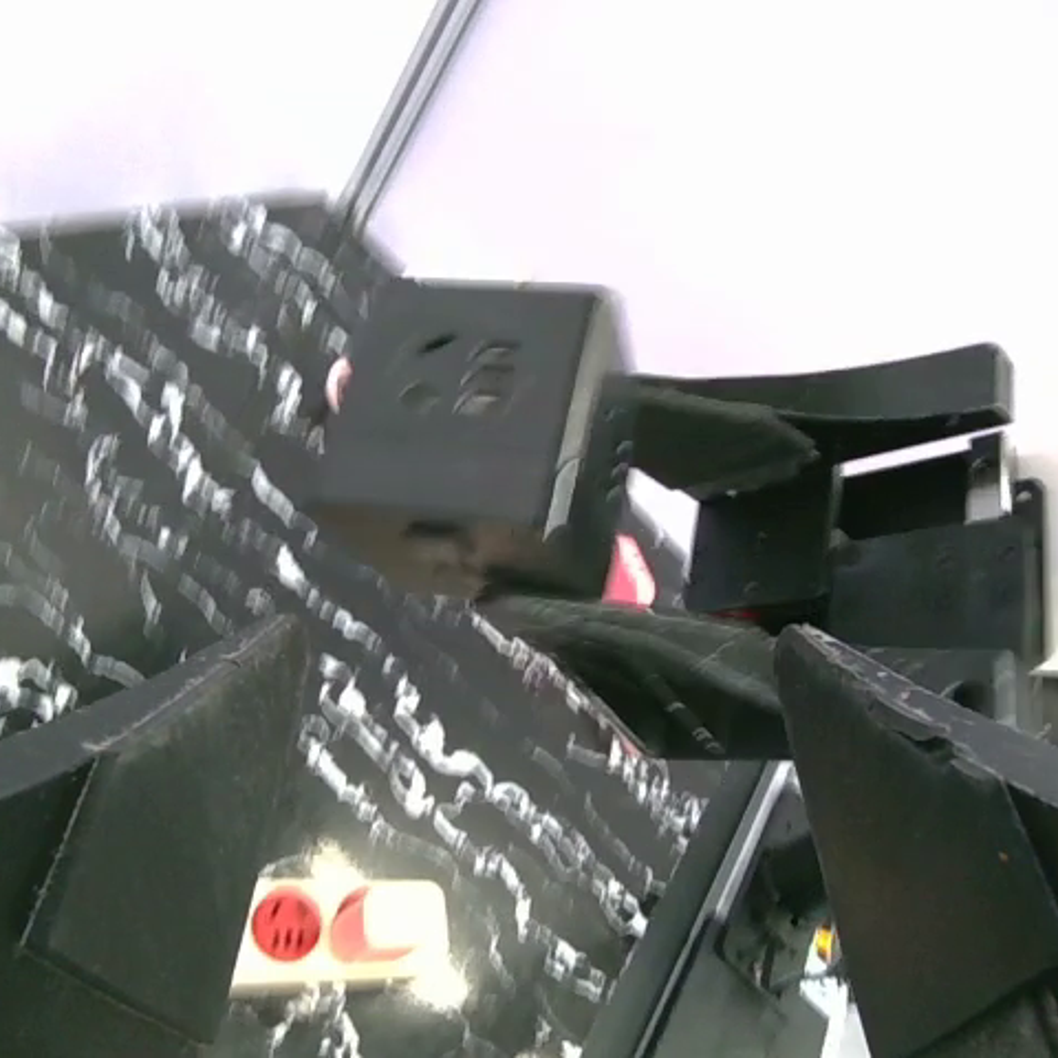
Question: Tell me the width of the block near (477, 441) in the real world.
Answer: Around 6.9 centimetres.

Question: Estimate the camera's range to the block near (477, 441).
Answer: Around 17.7 centimetres.

